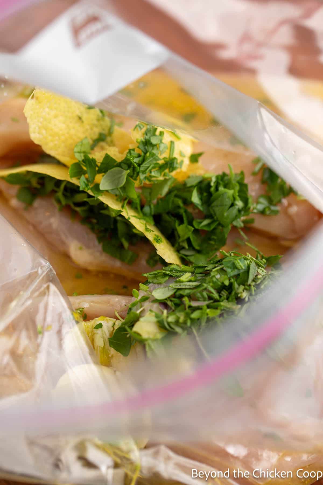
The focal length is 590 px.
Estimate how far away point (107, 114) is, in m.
0.259
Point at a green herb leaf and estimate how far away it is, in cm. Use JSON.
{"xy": [121, 341], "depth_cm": 20.2}
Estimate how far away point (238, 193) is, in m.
0.256
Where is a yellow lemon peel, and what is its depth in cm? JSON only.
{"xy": [71, 127], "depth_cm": 24.7}
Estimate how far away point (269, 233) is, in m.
0.272
